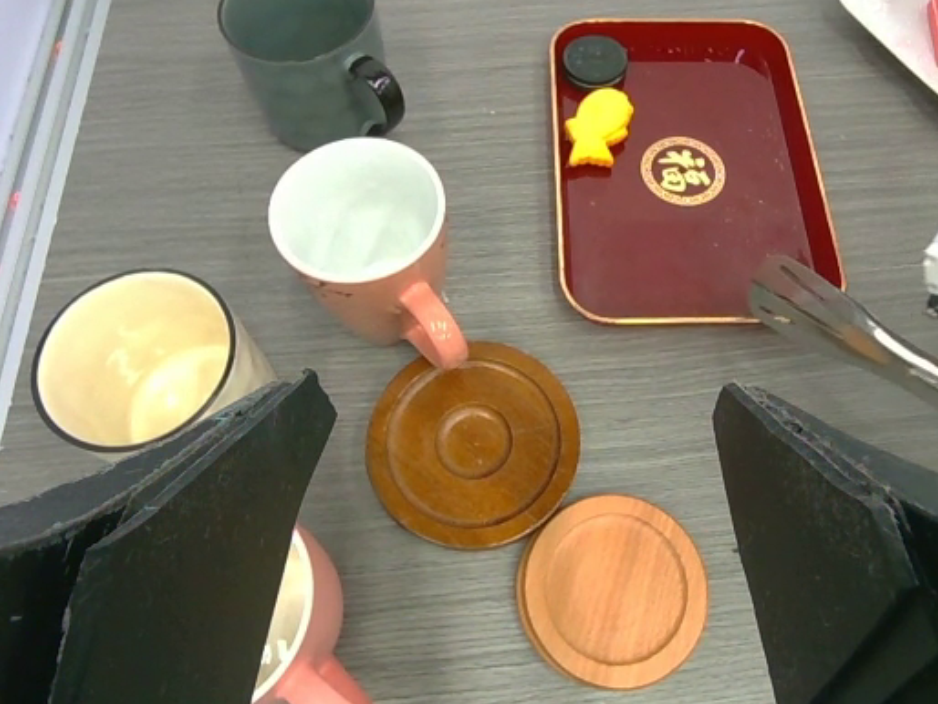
the black round sweet @ (x=595, y=59) est. width: 43 millimeters
the dark red tray @ (x=648, y=254) - width: 170 millimeters
